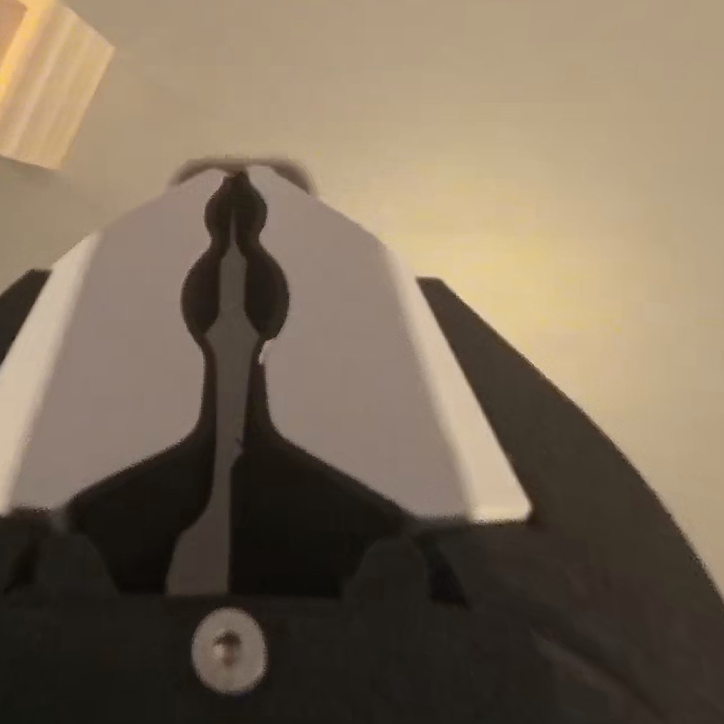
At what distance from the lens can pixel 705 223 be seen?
21.2 centimetres

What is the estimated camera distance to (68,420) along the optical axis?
0.229ft

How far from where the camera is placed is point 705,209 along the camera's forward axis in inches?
8.30

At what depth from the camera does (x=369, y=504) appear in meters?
0.071

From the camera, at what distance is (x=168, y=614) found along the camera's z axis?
0.181 feet

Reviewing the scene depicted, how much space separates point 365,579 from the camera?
0.064m

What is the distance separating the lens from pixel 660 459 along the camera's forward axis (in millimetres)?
224

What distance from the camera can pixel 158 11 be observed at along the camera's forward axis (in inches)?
7.62

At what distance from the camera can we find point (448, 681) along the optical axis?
5.7 cm
